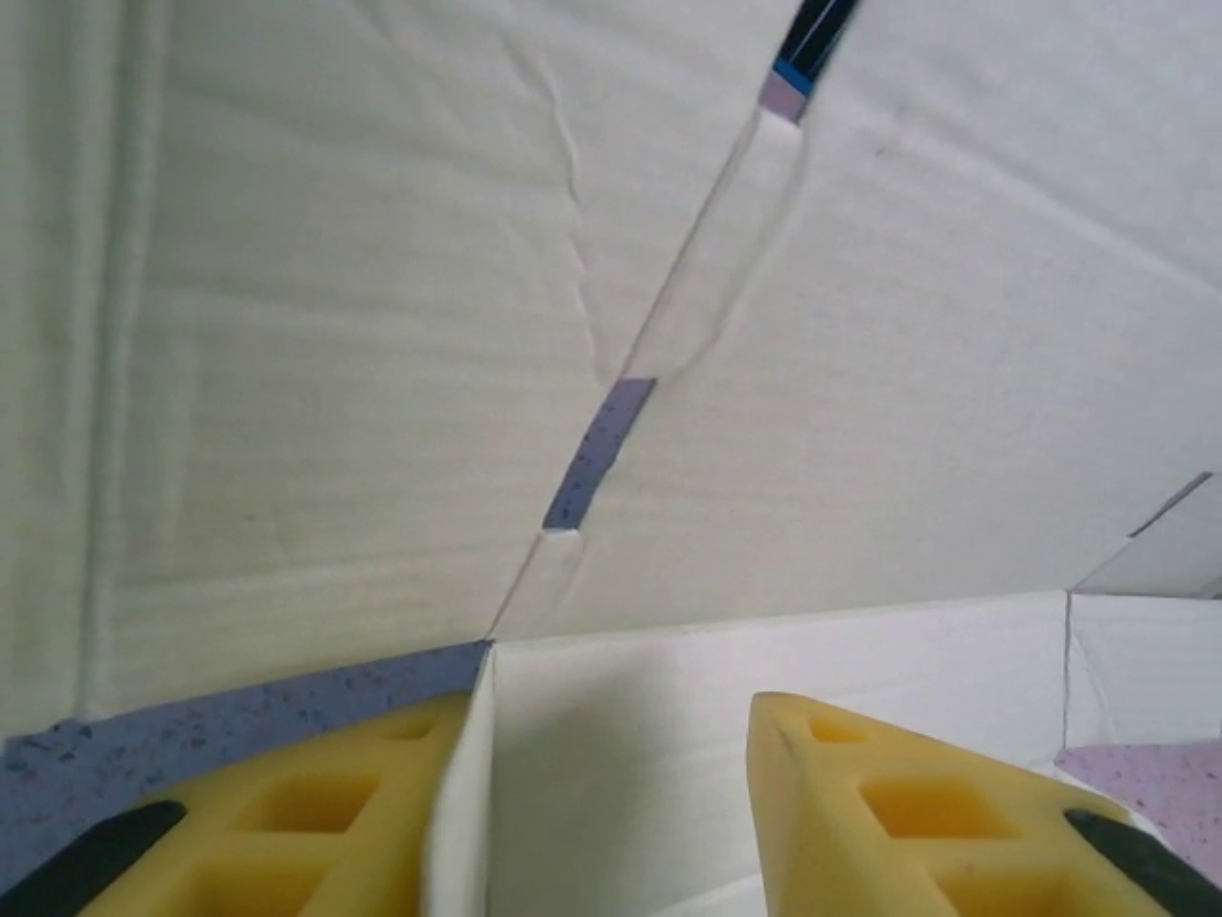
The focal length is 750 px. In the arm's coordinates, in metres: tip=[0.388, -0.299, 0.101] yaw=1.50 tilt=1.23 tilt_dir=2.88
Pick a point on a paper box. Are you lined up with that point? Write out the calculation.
Paper box: pixel (340, 256)
Going straight down, the gripper lands at: (596, 747)
Offset right in the picture ≈ -0.047 m
Offset up in the picture ≈ 0.009 m
Picture right, in the arm's axes = (cos(yaw), sin(yaw)) = (cos(1.50), sin(1.50)) = (0.071, 0.997)
Picture up, in the arm's axes = (-sin(yaw), cos(yaw)) = (-0.997, 0.071)
Move = offset right × picture right + offset up × picture up = -0.047 × (0.071, 0.997) + 0.009 × (-0.997, 0.071) = (-0.012, -0.046) m
Goal = tip + move = (0.388, -0.299) + (-0.012, -0.046) = (0.376, -0.345) m
Length of the move = √((-0.012)² + (-0.046)²) = 0.048 m
Lined up (within 0.02 m)? 0.048 ≥ 0.02, so no
